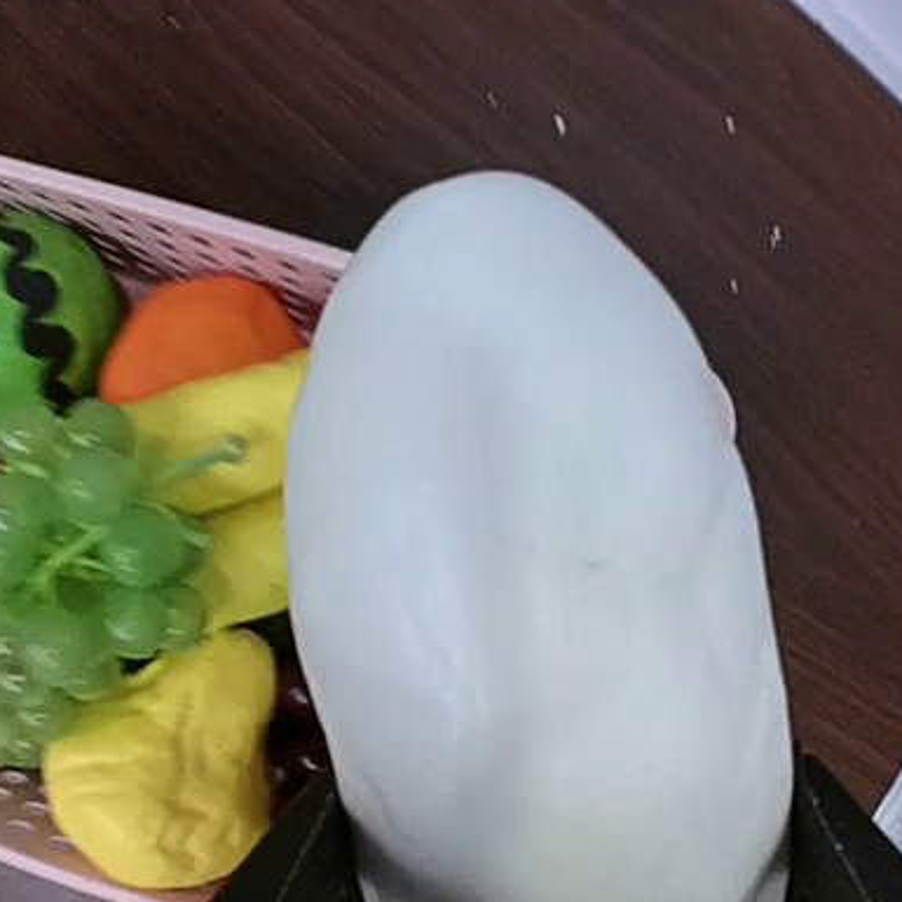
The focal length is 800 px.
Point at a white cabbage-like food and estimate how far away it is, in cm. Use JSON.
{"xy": [533, 600], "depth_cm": 6.5}
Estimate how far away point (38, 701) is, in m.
0.165
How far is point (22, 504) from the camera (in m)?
0.150
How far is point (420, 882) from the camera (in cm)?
6.8
